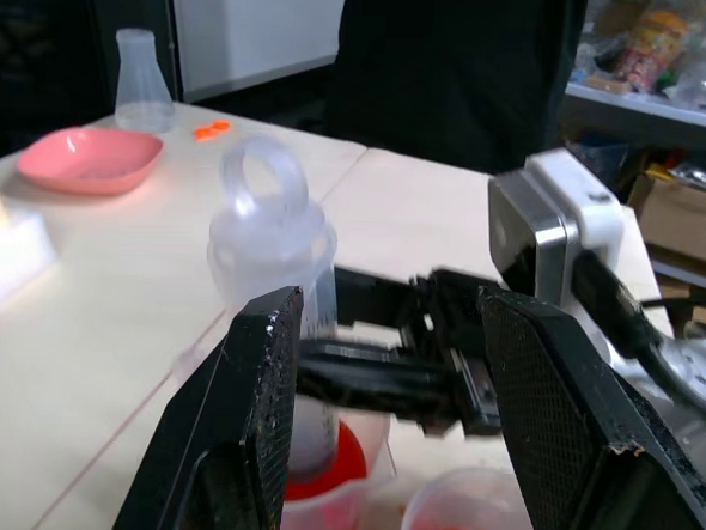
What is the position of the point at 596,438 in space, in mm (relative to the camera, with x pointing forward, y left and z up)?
(60, -31, -22)

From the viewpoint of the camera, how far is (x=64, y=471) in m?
0.280

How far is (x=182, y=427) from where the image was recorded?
0.062 meters

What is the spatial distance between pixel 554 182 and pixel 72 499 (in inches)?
11.92

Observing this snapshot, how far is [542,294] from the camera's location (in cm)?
15.4

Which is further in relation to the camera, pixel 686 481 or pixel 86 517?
pixel 86 517

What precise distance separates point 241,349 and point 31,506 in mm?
282

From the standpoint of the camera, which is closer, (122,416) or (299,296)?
(299,296)

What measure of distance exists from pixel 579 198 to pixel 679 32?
1634 mm

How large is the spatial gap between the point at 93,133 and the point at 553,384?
663 mm

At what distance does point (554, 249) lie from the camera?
14.6cm

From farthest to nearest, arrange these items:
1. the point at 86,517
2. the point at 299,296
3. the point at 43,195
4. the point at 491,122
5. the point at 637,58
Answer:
the point at 637,58 → the point at 491,122 → the point at 43,195 → the point at 86,517 → the point at 299,296

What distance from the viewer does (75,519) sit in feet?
0.851

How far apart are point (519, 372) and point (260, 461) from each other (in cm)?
4.6

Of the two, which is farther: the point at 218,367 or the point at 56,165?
the point at 56,165

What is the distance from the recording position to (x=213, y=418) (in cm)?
6.2

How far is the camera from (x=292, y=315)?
0.095 m

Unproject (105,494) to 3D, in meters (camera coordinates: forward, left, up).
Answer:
(0.271, 0.145, -0.135)

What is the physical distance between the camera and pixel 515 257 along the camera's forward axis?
0.165 m

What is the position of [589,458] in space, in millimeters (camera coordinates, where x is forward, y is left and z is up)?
(61, -31, -25)

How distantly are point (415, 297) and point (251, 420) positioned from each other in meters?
0.146

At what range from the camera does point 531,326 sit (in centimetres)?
7.7

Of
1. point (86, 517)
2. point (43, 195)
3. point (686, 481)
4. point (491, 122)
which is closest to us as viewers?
point (686, 481)
